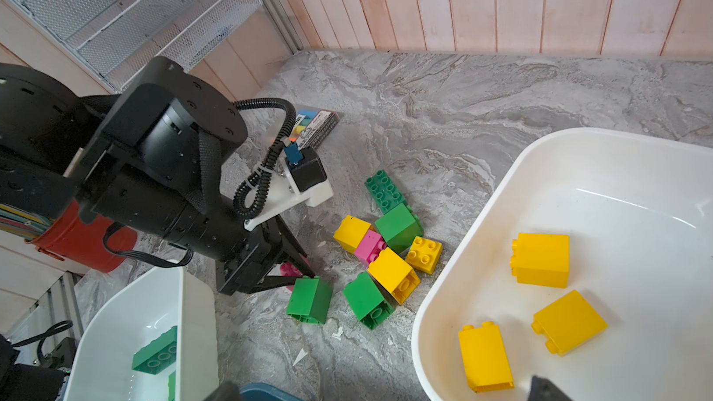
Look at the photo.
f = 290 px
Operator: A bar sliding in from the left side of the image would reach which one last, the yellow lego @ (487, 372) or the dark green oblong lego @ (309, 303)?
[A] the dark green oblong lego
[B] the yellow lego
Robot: B
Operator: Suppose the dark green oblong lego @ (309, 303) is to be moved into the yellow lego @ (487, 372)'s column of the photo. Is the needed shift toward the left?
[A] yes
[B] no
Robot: B
